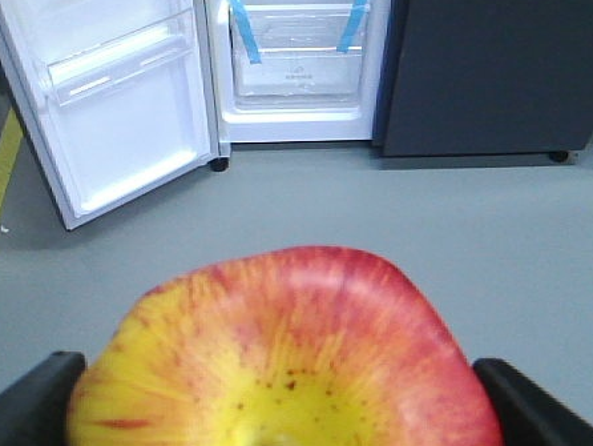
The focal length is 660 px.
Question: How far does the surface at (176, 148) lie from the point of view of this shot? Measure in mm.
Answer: 1425 mm

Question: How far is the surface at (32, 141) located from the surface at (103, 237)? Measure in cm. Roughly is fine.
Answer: 30 cm

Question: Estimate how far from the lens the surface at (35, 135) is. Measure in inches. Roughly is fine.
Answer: 46 in

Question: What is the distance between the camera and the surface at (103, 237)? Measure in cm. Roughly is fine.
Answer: 142 cm

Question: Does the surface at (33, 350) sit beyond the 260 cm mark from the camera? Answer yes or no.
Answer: No

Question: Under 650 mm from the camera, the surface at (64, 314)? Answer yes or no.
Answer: No

